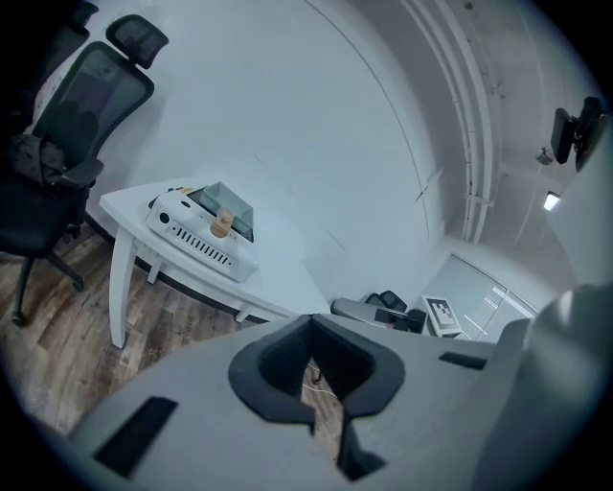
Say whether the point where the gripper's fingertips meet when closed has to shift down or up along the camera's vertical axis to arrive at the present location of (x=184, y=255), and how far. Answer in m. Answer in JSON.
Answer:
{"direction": "up", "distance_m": 0.030}

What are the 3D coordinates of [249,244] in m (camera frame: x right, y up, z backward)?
(-0.158, 0.002, -0.377)

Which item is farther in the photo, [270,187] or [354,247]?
[354,247]

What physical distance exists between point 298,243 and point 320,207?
296mm

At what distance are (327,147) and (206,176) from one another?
0.737 metres

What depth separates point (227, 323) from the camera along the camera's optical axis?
1.013 meters

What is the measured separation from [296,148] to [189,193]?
671 mm

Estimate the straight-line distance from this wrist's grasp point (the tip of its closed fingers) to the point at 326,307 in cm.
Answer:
65.9

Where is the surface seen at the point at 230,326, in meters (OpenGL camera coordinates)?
(-0.633, -0.672, -1.012)

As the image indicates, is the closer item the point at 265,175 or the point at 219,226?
the point at 219,226

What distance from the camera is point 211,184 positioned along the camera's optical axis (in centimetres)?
67.9

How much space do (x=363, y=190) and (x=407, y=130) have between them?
760mm

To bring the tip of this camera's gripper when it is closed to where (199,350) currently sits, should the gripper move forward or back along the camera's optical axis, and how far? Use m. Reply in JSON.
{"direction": "back", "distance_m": 0.058}

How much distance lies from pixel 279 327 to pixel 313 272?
113.9 centimetres

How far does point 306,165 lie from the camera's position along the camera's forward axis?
2.700ft

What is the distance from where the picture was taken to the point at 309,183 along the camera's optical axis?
2.888 ft

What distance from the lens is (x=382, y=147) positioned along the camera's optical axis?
0.936 meters

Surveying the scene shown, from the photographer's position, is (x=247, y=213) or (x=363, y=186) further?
(x=363, y=186)

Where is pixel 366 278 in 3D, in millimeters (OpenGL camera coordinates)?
(656, -379, -1525)

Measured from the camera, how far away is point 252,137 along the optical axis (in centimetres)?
65.0

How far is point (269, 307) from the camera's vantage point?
1.304 ft

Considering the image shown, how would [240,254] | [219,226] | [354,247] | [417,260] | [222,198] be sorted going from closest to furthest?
[219,226], [240,254], [222,198], [354,247], [417,260]

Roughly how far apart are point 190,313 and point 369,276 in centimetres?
170.1

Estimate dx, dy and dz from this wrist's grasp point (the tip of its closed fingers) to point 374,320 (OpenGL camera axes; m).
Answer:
(0.077, -0.042, -0.050)

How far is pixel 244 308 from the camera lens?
110.9cm

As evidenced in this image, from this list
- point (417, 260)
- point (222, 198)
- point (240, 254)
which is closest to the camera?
point (240, 254)

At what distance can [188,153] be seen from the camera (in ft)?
1.838
